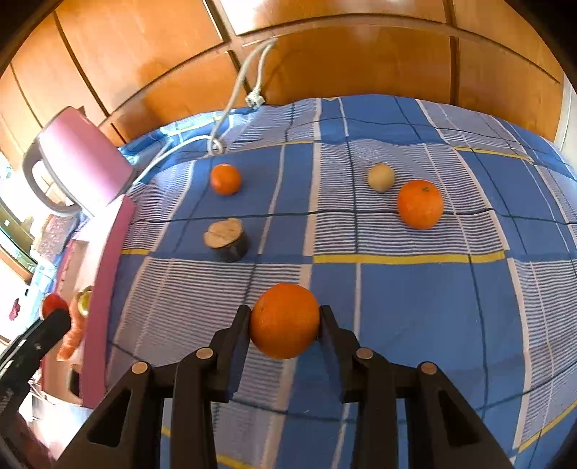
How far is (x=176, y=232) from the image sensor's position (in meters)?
0.23

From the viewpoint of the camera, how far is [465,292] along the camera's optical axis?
0.12 metres

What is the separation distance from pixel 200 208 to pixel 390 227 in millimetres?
197

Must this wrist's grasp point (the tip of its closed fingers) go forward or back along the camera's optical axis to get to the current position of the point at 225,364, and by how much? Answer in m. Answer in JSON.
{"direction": "back", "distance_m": 0.056}

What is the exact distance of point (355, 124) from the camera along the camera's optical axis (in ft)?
0.78

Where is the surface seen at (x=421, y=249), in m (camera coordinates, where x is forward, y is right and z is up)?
(0.143, 0.103, 0.002)

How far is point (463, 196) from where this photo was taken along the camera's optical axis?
153 mm

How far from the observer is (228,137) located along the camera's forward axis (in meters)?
0.33

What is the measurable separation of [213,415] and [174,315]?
0.294ft

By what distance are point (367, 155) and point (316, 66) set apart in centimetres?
22.1

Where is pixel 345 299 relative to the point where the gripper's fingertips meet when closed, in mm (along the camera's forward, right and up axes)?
(11, 40, 5)

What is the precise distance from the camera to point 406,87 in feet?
0.87

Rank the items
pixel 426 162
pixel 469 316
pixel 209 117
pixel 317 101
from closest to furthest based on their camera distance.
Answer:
pixel 469 316 < pixel 426 162 < pixel 317 101 < pixel 209 117

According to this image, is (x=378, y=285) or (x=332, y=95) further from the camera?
(x=332, y=95)

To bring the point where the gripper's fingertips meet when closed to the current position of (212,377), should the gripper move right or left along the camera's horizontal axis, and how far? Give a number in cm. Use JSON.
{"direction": "left", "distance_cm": 2.7}

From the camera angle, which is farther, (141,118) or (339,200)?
(141,118)

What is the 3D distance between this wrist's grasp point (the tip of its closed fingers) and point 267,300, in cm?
2.1

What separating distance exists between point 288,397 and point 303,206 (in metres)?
0.15

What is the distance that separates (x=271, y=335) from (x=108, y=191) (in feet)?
1.35

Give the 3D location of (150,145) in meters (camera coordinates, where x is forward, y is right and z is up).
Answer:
(0.416, -0.318, 0.255)

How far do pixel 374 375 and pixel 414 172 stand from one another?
0.20m

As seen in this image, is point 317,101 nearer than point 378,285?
No

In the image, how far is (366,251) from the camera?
156mm

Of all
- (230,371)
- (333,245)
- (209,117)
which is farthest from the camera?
(209,117)

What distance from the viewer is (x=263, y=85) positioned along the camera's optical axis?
0.32 meters

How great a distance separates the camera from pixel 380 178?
17.4 cm

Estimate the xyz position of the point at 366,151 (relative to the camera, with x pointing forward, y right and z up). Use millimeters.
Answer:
(214, 91, 110)
